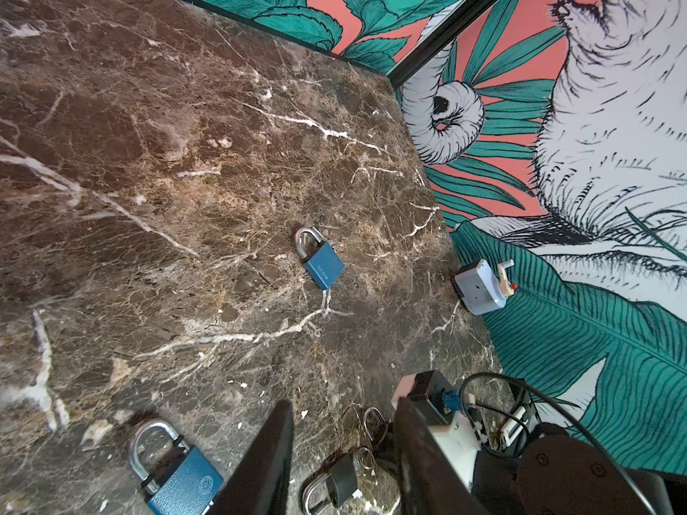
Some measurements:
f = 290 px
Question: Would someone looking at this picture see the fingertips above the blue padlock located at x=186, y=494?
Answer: yes

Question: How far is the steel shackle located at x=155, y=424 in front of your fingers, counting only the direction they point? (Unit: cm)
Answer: 6.9 cm

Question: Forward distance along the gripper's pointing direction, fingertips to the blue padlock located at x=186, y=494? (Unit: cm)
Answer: 4.6 cm

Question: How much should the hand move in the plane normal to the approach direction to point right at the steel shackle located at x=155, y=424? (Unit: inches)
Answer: left 5.0 in; down 4.2 in

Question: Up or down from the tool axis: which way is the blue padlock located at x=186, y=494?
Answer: down

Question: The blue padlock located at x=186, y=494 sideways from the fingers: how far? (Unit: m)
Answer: left 0.103 m

